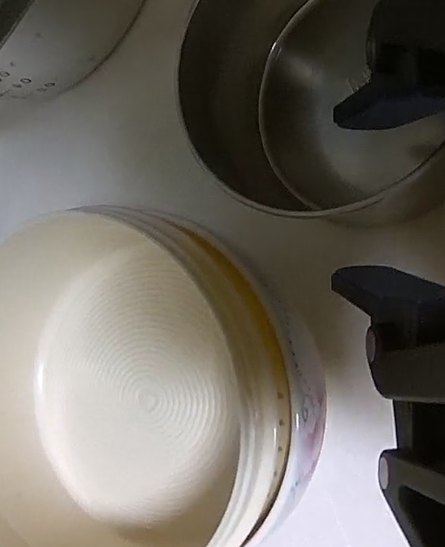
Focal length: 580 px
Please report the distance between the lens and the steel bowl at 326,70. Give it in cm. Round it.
22
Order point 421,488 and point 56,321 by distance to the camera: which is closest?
point 421,488
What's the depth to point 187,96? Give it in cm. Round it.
20
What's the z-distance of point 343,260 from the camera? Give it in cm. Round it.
21
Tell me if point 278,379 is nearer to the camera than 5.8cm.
no
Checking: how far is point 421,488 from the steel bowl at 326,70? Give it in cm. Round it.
18
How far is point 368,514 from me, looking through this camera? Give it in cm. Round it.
20
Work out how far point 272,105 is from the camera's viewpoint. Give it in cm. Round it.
22
